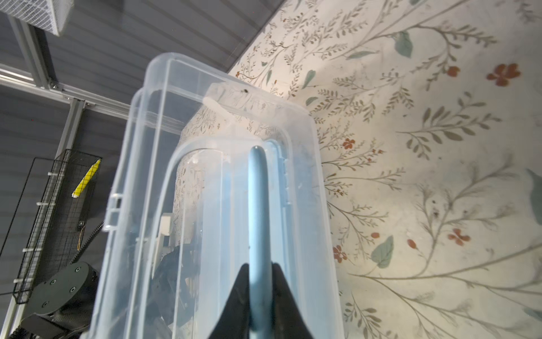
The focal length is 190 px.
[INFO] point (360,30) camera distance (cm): 25
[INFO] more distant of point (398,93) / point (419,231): point (398,93)
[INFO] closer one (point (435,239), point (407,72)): point (435,239)
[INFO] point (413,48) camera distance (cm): 20
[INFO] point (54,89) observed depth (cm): 66
